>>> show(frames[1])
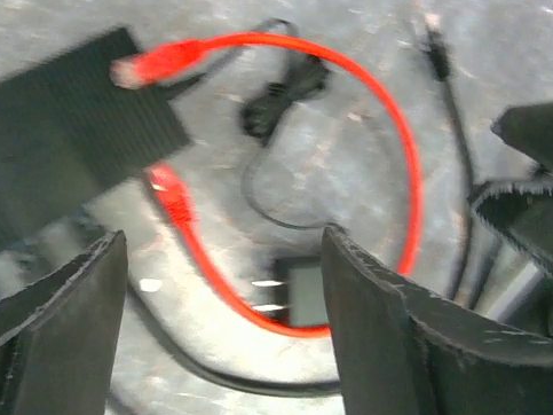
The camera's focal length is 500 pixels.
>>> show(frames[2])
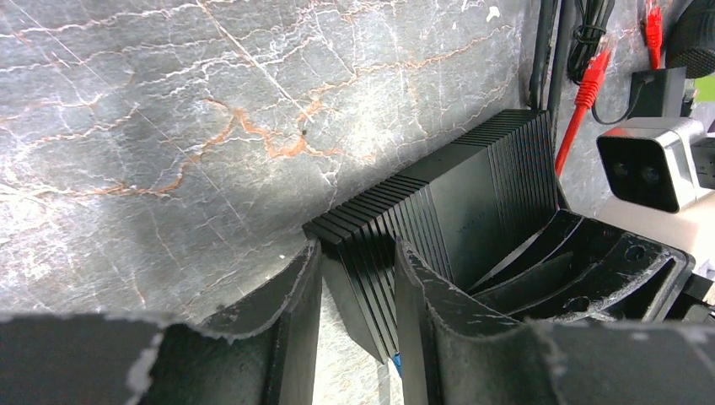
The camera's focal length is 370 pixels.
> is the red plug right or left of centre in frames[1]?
left
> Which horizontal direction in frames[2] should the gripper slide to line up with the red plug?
right
